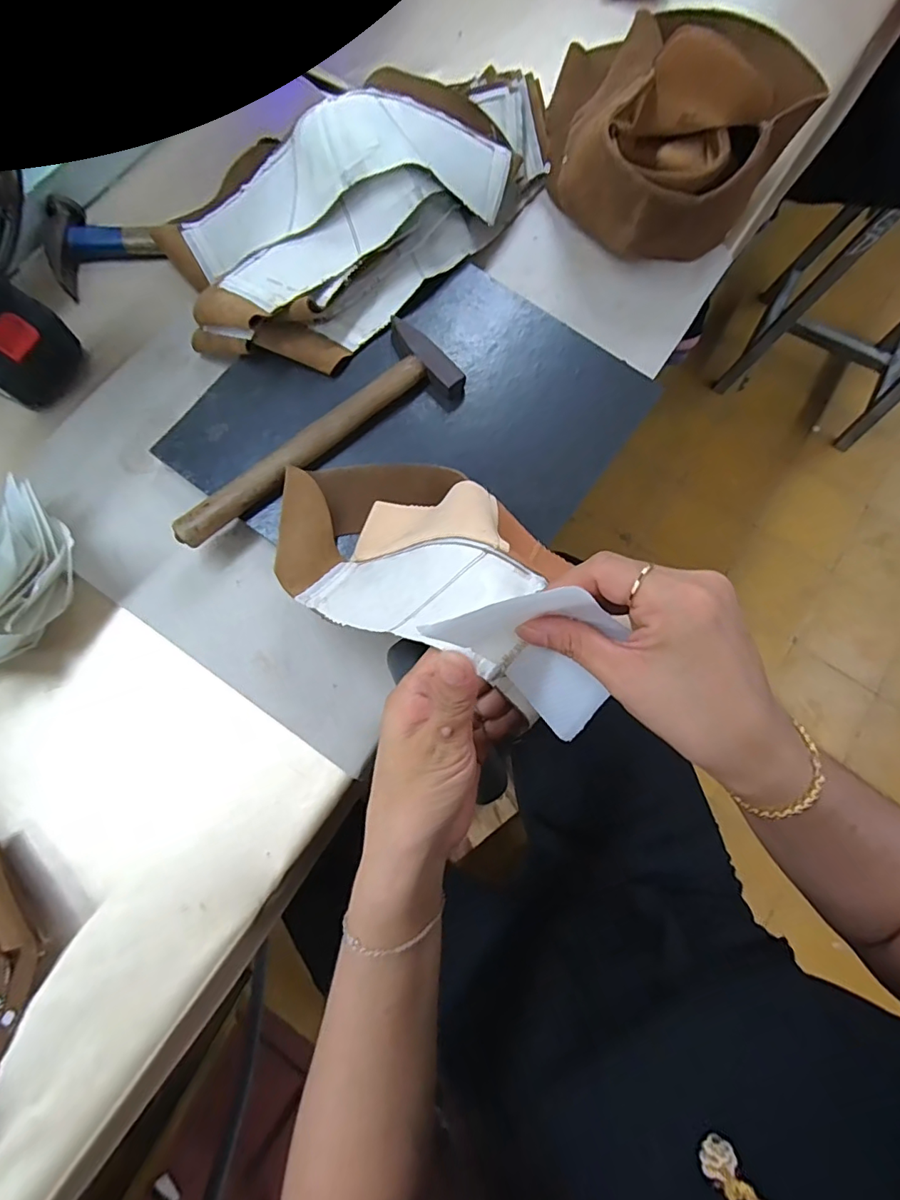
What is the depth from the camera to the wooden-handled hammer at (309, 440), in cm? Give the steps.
Edges: (194, 548), (425, 334)
True span across the line of sight ~ 25.2 cm
Span in the image = sqrt((425 - 194)**2 + (548 - 334)**2) = 315 px
Focal length ~ 520 px
Distance = focal length * true span / span in the image = 520 * 25.2 / 315 = 41.6 cm
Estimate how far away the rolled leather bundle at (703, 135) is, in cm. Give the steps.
Edges: (548, 104), (823, 102)
True span across the line of sight ~ 25.0 cm
Span in the image = sqrt((823 - 548)**2 + (104 - 102)**2) = 275 px
Distance = focal length * true span / span in the image = 520 * 25.0 / 275 = 47.3 cm
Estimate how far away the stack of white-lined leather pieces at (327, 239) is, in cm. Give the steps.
Edges: (195, 351), (532, 77)
True span across the line of sight ~ 35.8 cm
Span in the image = sqrt((532 - 195)**2 + (351 - 77)**2) = 434 px
Distance = focal length * true span / span in the image = 520 * 35.8 / 434 = 42.9 cm
